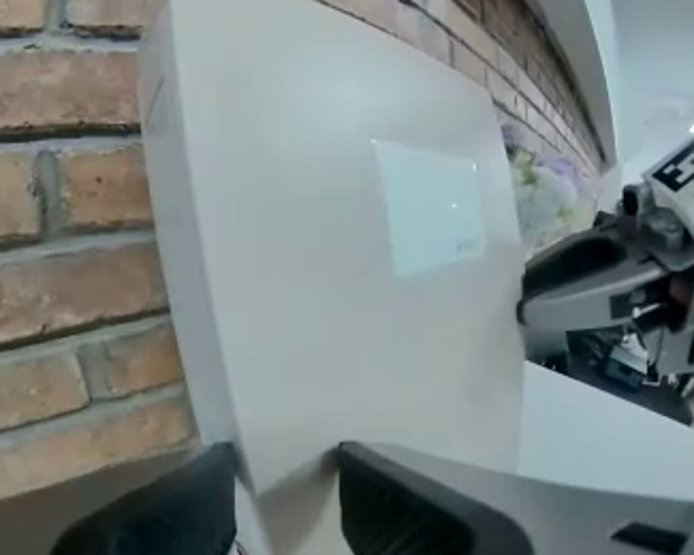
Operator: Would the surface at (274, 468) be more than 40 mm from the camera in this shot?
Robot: Yes
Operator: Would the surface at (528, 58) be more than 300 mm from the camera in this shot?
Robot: Yes
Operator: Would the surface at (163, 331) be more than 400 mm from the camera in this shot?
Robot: No
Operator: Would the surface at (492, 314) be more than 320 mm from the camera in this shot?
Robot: No
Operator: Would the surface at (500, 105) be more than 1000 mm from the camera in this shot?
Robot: No
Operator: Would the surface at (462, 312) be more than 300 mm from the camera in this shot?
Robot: No
